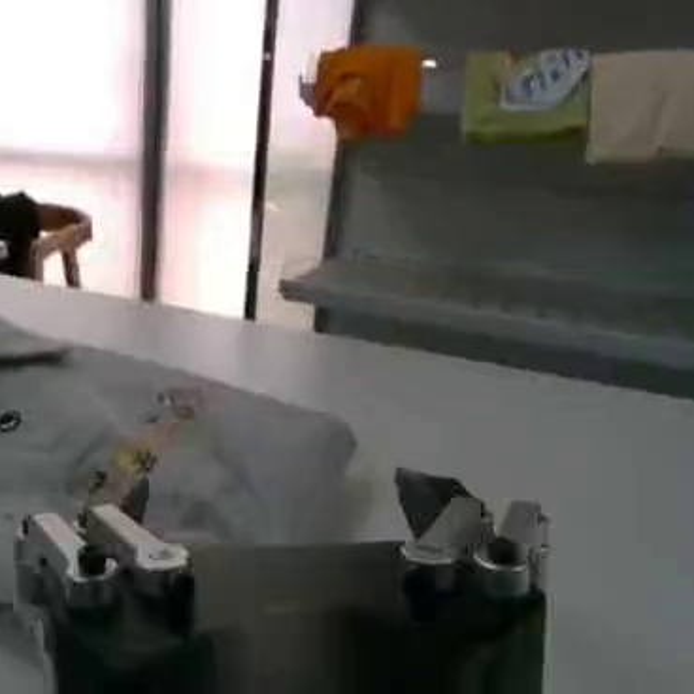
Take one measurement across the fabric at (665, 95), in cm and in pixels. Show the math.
True span ≈ 15.2 cm
Opposite edges: (665, 51), (665, 157)
Span in the image = 157 − 51 = 106 px
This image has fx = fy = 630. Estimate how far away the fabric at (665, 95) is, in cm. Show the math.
Depth = focal length × true span / span in the image = 630 × 15.2 / 106 = 90.3 cm
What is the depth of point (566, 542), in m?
0.315
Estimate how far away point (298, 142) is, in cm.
150.9
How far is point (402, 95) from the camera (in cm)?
104.6
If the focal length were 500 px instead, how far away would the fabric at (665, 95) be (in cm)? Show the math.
Depth = focal length × true span / span in the image = 500 × 15.2 / 106 = 71.7 cm
